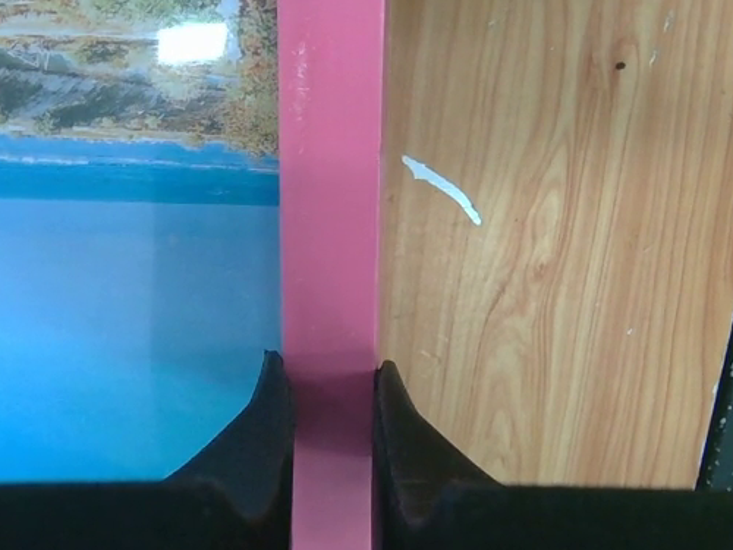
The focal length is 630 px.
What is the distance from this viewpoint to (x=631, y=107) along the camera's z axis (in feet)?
0.678

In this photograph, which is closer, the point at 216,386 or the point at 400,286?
the point at 216,386

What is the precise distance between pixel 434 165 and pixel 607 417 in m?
0.114

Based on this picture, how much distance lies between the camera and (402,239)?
21.0cm

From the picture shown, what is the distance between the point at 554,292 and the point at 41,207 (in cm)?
16.1

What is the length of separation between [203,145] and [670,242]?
0.539 ft

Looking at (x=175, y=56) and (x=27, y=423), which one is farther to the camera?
(x=27, y=423)

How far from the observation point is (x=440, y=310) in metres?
0.218

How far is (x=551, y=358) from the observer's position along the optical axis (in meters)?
0.226

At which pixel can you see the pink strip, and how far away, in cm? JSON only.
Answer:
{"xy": [330, 150], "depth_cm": 11.6}

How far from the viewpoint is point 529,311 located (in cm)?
22.1

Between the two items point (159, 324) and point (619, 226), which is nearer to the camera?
point (159, 324)

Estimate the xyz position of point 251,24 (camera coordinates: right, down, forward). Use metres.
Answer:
(-0.023, -0.049, 0.124)

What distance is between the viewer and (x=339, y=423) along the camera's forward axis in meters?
0.126

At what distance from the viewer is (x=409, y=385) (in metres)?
0.224

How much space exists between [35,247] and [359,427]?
90 millimetres

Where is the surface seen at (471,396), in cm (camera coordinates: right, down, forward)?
(3.7, 4.4, 22.7)

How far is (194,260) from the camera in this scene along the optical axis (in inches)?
5.58
